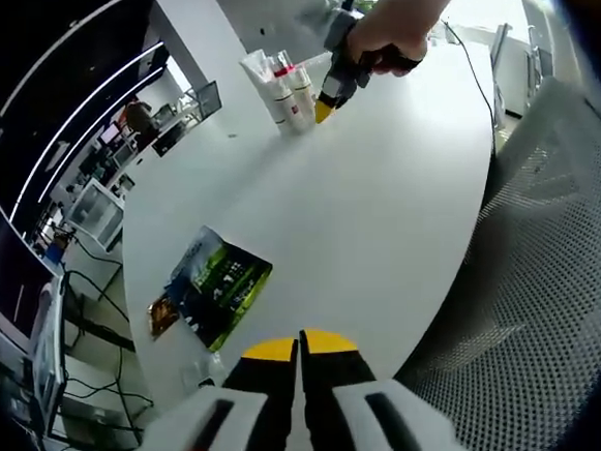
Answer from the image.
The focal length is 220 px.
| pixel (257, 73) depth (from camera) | 314 mm |
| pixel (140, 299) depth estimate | 283 mm |
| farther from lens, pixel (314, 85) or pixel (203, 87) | pixel (203, 87) |
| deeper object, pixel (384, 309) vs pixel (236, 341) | pixel (236, 341) |
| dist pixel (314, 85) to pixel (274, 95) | 382 mm |
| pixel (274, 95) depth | 341 mm |
